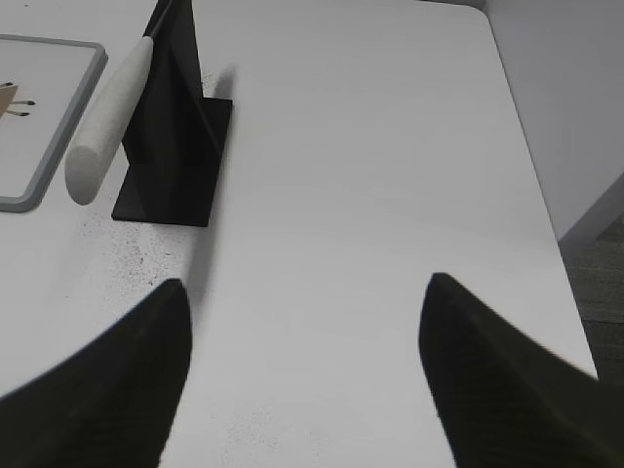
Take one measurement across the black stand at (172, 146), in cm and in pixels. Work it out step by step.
True span: about 16.7 cm
Edge pixels: (157, 222), (195, 40)
Apparent span = sqrt((195 - 157)^2 + (222 - 40)^2) = 186 px
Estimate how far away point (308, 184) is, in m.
0.438
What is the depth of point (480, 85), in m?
0.541
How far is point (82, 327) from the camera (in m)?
0.344
